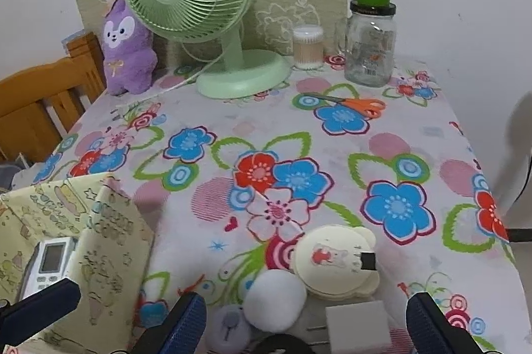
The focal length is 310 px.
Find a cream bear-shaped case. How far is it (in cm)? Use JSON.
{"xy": [337, 267], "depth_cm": 26.0}
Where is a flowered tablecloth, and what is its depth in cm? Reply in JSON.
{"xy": [357, 153], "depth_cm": 36.2}
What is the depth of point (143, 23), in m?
0.35
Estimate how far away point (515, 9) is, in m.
0.41
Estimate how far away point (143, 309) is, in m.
0.25
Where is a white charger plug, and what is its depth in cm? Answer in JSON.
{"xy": [357, 334], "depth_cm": 20.9}
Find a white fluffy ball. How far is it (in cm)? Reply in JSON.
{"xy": [275, 302], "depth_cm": 23.5}
